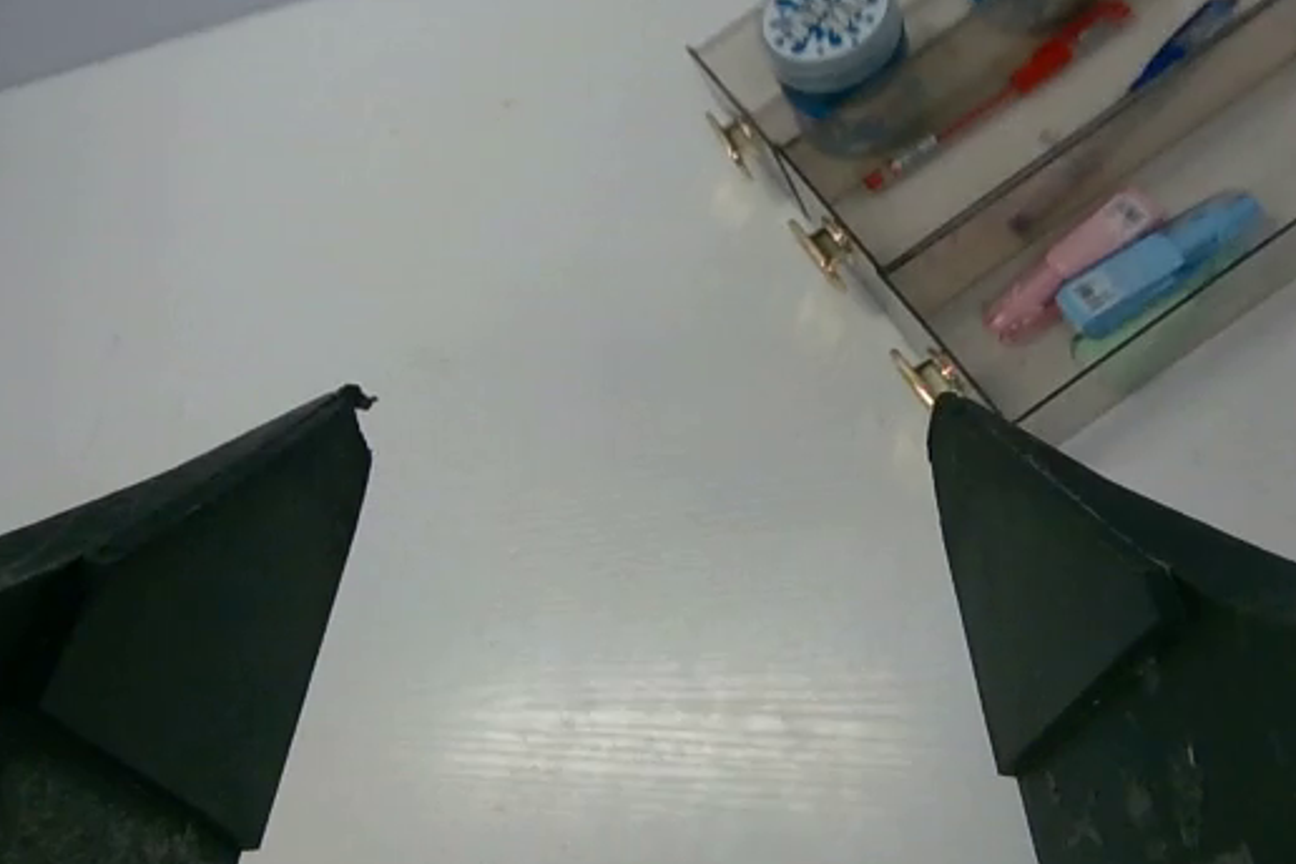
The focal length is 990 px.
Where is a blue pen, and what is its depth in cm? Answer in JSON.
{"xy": [1098, 300], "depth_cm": 40.0}
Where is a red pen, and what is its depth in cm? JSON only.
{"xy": [1103, 16], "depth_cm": 47.5}
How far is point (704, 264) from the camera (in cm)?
49.4
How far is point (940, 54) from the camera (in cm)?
45.4
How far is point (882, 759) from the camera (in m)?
0.368
